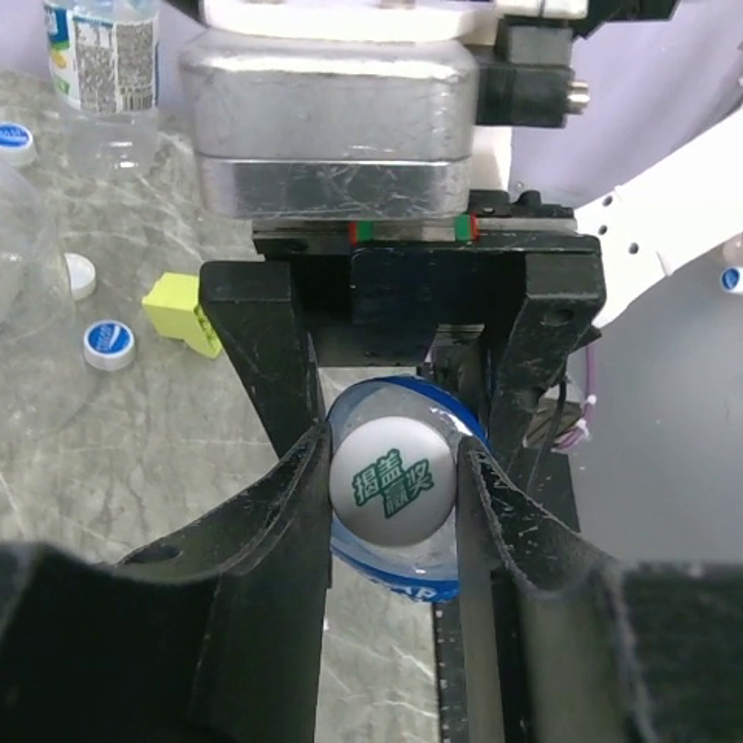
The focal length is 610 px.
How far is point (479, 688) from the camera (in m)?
0.030
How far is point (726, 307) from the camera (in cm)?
70.1
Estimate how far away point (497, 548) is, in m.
0.074
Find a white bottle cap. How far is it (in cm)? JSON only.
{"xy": [109, 339], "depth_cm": 39.0}
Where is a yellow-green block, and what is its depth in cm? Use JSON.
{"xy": [171, 305], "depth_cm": 39.3}
